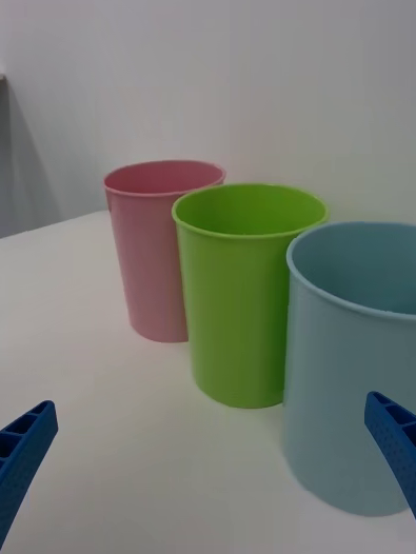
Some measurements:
blue bin pixel:
364,373
the point at 13,403 depth value (inches):
20
depth reading for the green bin near 238,299 (inches):
16
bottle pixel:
bottle not visible
